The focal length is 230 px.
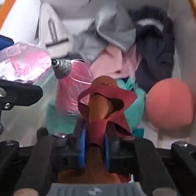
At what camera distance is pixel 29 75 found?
151 millimetres

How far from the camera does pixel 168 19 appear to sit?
30.7 centimetres

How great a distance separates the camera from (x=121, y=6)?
29.1cm

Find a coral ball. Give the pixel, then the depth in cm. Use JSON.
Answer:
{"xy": [170, 106], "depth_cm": 20.6}

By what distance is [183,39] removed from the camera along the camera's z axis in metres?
0.253

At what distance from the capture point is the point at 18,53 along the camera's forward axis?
15.1 centimetres

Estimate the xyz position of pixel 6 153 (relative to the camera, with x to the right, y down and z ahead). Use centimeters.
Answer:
(-3.3, 2.1, 7.9)

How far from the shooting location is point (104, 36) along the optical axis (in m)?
0.275

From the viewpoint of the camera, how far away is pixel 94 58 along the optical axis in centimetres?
27.8

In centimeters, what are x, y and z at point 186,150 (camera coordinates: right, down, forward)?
(3.3, 2.0, 8.2)

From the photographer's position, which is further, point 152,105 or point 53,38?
point 53,38

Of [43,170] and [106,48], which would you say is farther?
[106,48]

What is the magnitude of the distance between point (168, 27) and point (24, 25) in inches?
7.66

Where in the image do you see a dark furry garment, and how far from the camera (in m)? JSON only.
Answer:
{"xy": [155, 44], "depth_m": 0.292}

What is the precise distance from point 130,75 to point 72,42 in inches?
3.61

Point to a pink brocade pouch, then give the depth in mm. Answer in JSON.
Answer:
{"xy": [18, 63], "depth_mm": 148}

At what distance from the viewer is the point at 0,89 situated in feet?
0.415

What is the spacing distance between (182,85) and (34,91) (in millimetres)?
134

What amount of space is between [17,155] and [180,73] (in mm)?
237

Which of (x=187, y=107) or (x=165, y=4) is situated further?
(x=165, y=4)
